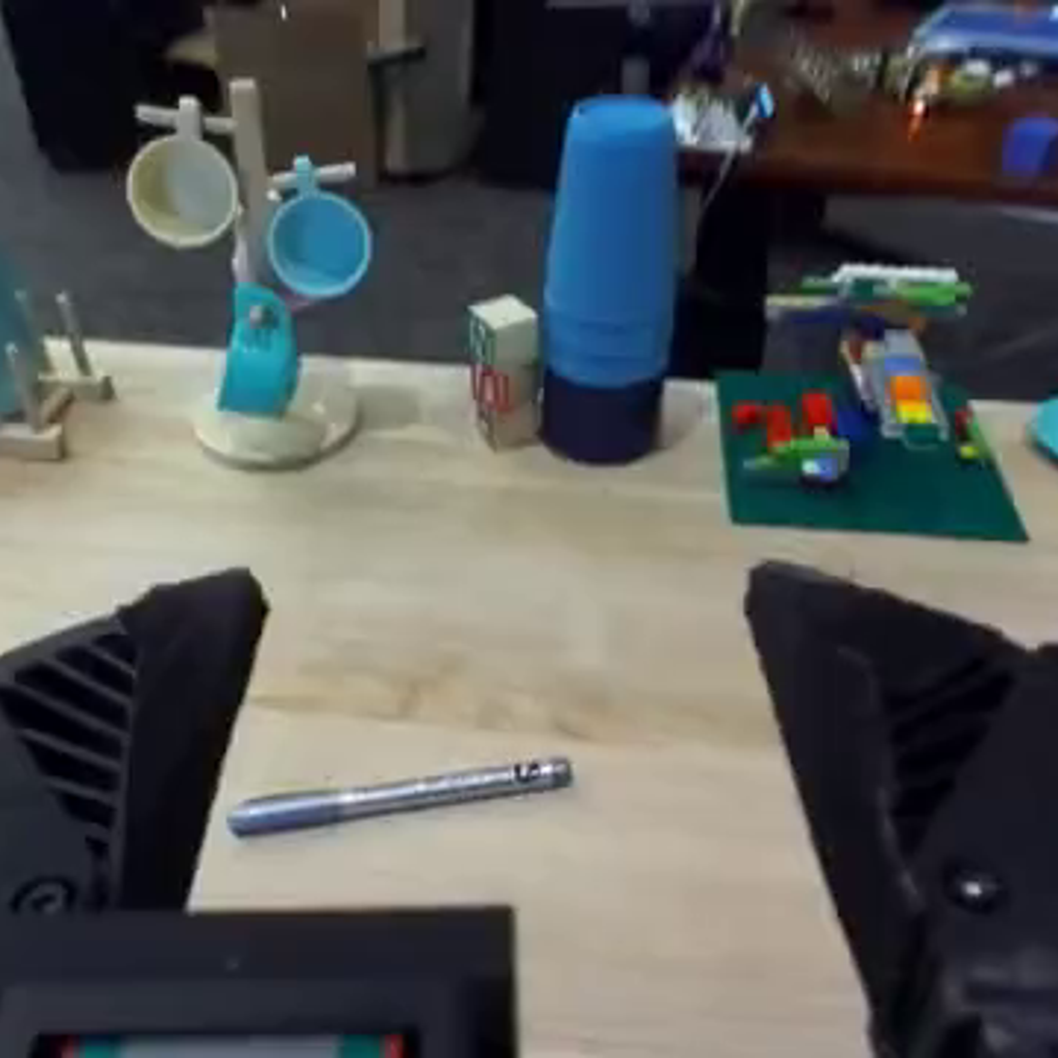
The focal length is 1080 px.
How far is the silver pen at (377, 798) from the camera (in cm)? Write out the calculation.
Real size: about 14.1 cm
Opposite edges: (227, 820), (570, 771)
Size in pixels = sqrt((570 - 227)^2 + (820 - 771)^2) = 346 px
Depth = focal length * real size / size in pixels = 1080 * 14.1 / 346 = 44.0 cm
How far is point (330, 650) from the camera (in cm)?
51.7
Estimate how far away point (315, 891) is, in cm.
41.6
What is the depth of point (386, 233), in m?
3.005
